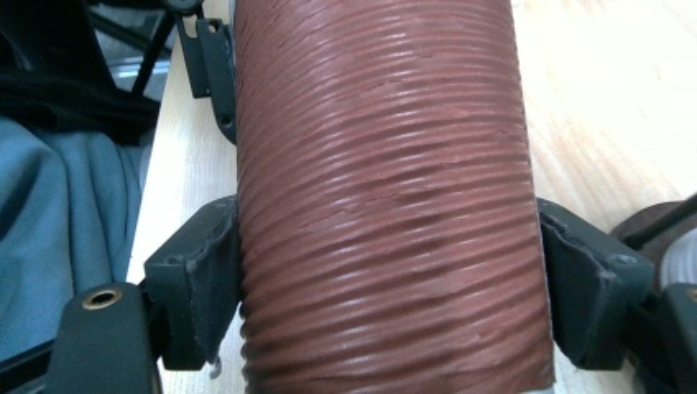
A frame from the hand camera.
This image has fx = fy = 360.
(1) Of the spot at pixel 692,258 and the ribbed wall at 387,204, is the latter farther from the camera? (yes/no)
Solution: no
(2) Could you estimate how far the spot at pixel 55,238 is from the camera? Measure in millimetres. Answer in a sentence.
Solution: The depth of the spot at pixel 55,238 is 181 millimetres.
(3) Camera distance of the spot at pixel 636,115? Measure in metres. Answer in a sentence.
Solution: In camera coordinates, the spot at pixel 636,115 has a depth of 0.227 metres.
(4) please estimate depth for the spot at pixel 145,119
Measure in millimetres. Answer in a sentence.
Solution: The camera is separated from the spot at pixel 145,119 by 303 millimetres.
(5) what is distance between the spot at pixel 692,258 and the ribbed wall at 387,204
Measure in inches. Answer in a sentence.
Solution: As the crow flies, the spot at pixel 692,258 to the ribbed wall at 387,204 is 6.7 inches.
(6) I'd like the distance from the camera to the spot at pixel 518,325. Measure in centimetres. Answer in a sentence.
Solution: The spot at pixel 518,325 lies at roughly 6.0 centimetres from the camera.
